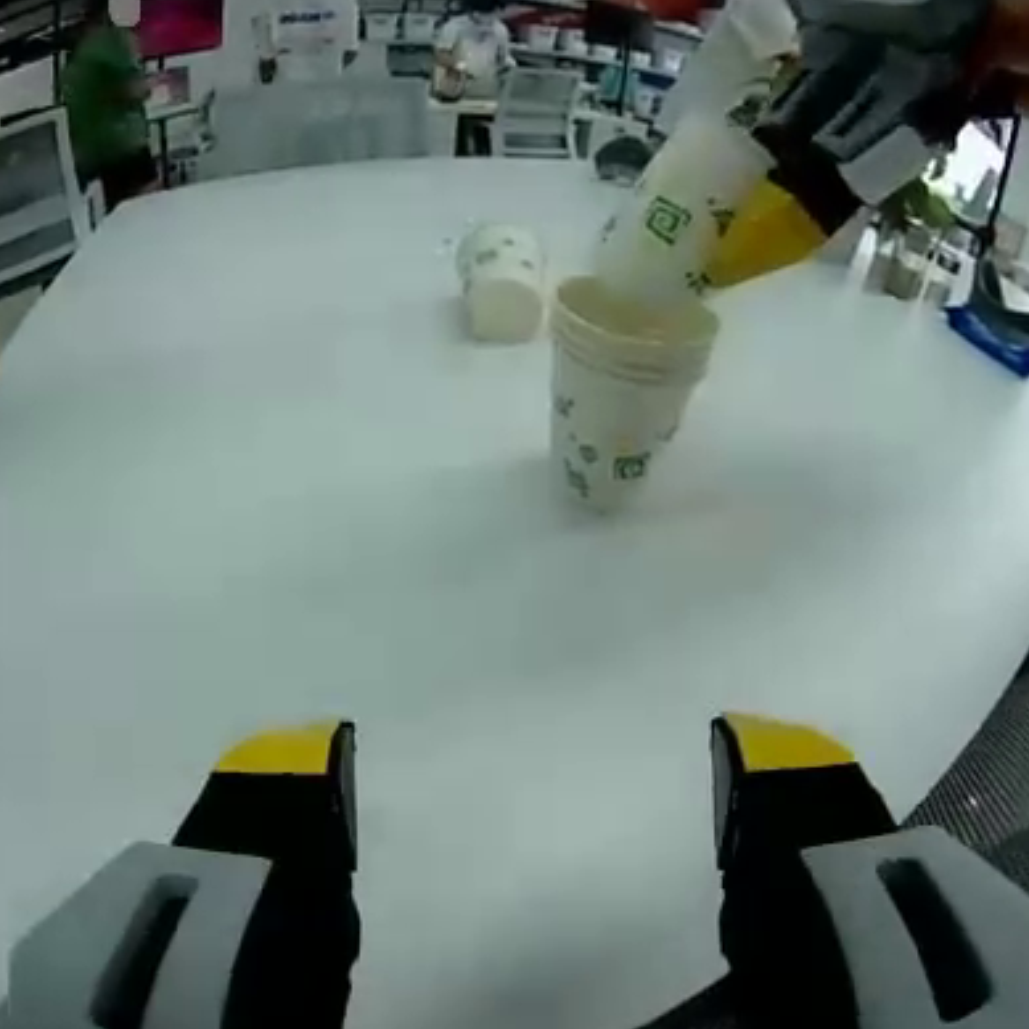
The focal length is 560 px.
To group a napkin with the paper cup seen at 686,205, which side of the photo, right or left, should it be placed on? right
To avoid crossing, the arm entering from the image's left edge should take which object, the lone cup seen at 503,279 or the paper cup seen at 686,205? the lone cup
